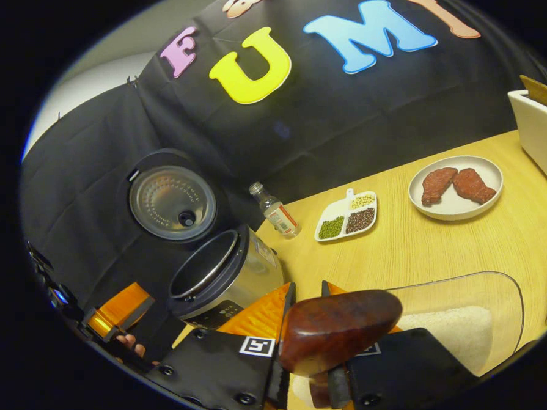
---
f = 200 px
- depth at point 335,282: 309 mm
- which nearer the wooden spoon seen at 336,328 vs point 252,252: The wooden spoon seen at 336,328
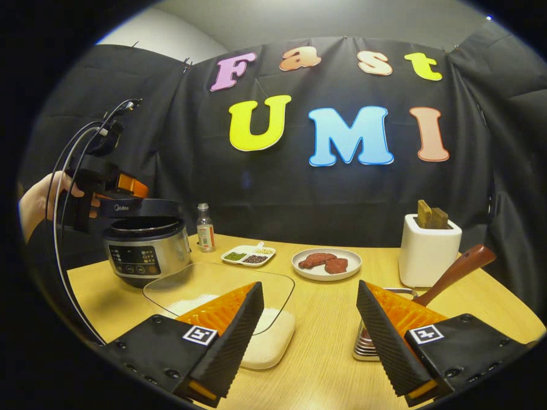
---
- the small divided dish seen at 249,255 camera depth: 625 mm
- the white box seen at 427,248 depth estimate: 293 mm
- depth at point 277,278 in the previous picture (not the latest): 328 mm
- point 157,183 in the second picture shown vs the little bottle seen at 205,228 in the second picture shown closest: The little bottle seen at 205,228 in the second picture shown
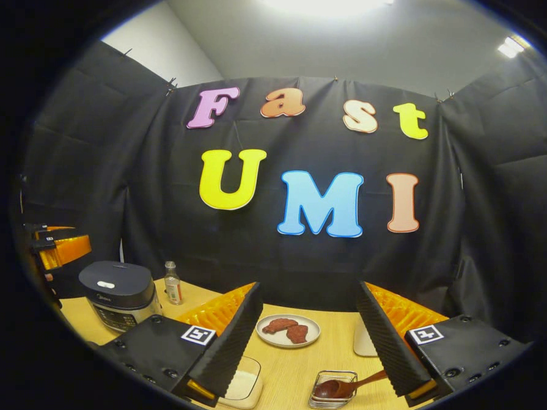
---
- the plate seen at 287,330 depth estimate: 498 mm
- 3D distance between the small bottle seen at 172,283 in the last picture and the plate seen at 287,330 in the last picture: 445 mm
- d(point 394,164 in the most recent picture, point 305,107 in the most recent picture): 542 mm
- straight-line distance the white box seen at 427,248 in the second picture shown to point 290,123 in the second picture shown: 746 mm
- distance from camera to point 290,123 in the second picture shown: 786 mm
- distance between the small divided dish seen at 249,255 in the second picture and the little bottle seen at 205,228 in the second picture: 196 mm
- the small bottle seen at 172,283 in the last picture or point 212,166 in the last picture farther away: Point 212,166 in the last picture
